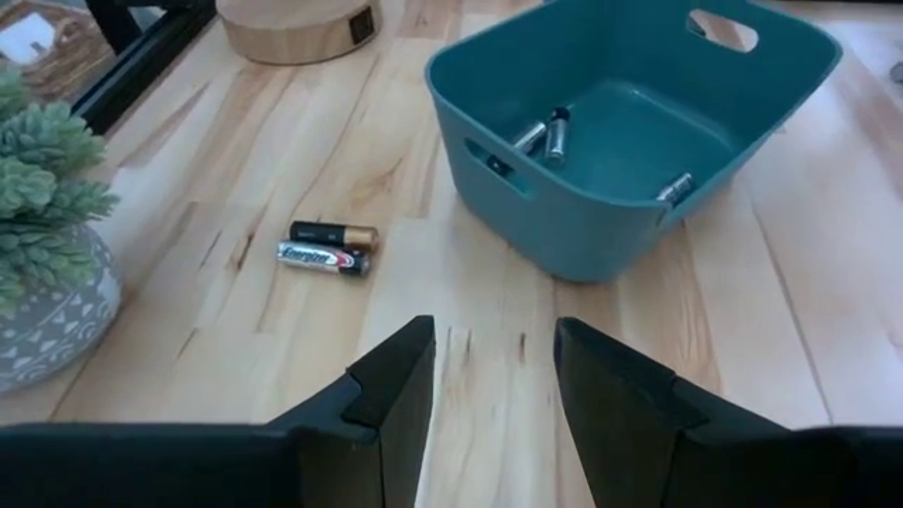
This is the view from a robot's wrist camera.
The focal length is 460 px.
To tap the silver-and-black cylindrical battery seen at (312, 256) on the edge farthest from the gripper, which edge should the gripper aim for, right or left as seen by the camera? left
Splitting the photo into two halves along a vertical line through the gripper, is the silver-and-black cylindrical battery seen at (312, 256) found in the left or right part? left
